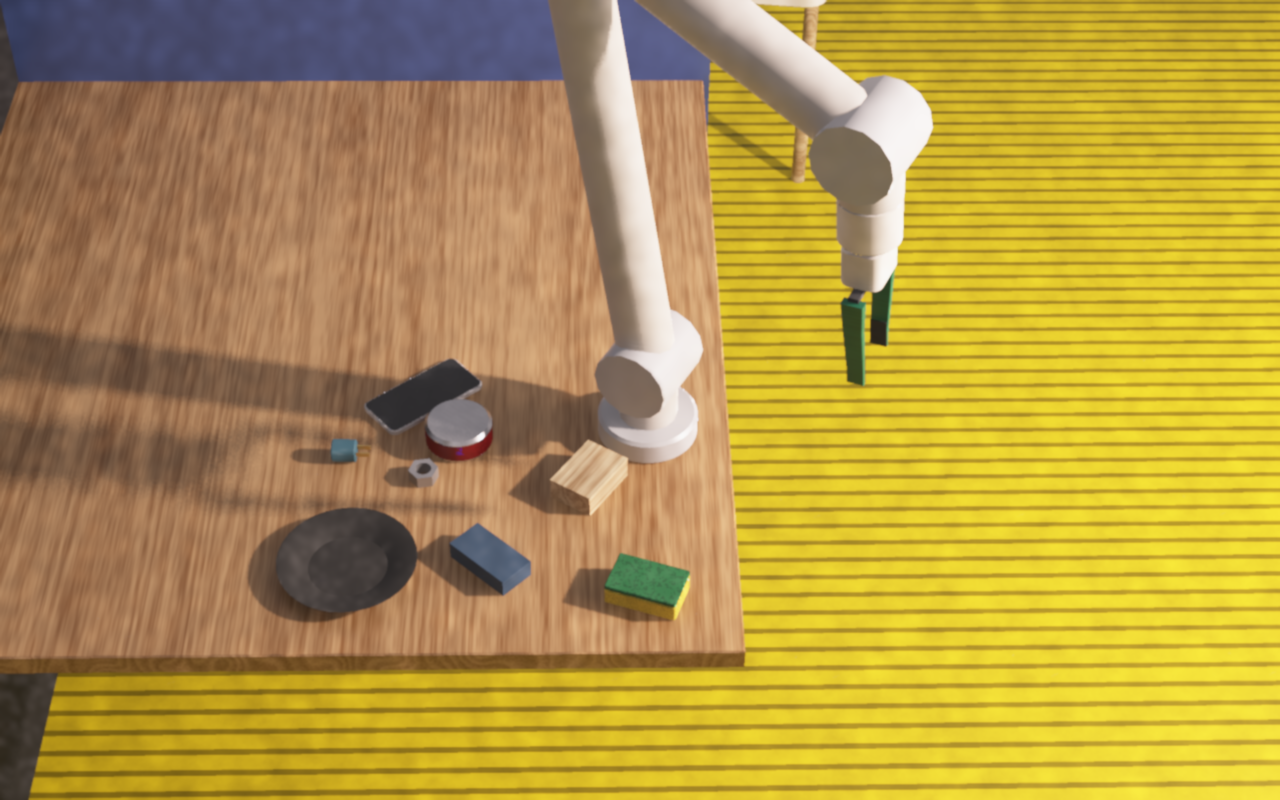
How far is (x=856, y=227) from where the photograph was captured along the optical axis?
2.206 m

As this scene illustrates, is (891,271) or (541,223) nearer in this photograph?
(891,271)

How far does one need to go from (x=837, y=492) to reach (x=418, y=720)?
2.878 ft

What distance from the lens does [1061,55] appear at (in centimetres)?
471.5

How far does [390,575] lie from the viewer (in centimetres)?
243.9

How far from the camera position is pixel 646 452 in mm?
2573

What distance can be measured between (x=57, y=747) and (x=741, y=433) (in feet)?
4.345

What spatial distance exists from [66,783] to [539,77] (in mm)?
1321

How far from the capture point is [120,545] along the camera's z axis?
2.479 meters

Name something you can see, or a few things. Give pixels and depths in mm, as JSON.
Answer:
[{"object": "sponge", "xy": [647, 586], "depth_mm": 2403}, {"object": "charger", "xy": [347, 450], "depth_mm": 2567}]

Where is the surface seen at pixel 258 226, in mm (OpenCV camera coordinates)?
(-539, -245, 2923)

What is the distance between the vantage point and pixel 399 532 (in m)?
2.480

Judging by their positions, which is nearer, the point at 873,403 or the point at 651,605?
the point at 651,605

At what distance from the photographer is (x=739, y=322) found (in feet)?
13.234

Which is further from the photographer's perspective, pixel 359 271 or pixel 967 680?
pixel 967 680

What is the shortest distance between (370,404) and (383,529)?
224 millimetres

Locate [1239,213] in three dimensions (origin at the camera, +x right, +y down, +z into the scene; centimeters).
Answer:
(124.6, -38.8, 430.1)

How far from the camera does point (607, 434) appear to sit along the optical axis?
101.84 inches
